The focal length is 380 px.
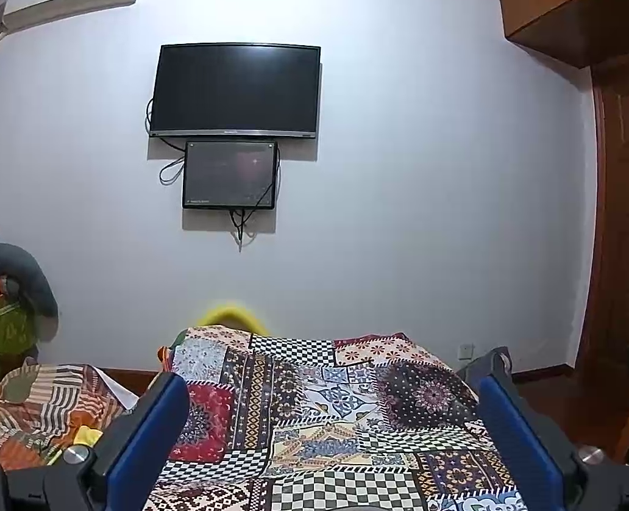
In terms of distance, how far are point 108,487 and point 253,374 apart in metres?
0.820

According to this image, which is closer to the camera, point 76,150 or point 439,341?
point 76,150

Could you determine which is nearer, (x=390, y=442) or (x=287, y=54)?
(x=390, y=442)

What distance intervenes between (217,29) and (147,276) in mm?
1198

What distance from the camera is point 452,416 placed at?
31.28 inches

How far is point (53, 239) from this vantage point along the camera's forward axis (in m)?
1.491

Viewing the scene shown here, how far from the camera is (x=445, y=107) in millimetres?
1685

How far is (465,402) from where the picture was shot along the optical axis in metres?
0.822

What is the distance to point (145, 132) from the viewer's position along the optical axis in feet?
4.968

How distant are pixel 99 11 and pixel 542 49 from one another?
246.9cm

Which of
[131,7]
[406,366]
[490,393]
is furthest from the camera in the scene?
[131,7]

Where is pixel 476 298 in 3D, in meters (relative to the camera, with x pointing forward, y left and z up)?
(1.839, -0.852, -0.222)

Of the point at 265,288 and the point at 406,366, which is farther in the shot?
the point at 265,288

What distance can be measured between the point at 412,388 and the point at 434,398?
63 millimetres

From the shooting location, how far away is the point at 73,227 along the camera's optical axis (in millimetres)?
1505

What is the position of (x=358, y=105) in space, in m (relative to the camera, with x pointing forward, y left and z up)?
(1.632, -0.195, 0.695)

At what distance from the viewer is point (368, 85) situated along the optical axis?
1626 mm

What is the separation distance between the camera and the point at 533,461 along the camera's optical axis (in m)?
0.072

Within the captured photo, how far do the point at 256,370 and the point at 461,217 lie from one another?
134.7 cm

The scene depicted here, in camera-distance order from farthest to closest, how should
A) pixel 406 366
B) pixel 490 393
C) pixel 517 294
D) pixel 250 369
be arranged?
pixel 517 294
pixel 406 366
pixel 250 369
pixel 490 393

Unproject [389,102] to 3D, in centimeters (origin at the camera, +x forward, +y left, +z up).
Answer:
(164.9, -34.5, 73.0)

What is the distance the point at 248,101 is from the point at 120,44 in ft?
2.518

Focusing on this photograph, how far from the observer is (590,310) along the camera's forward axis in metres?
1.820
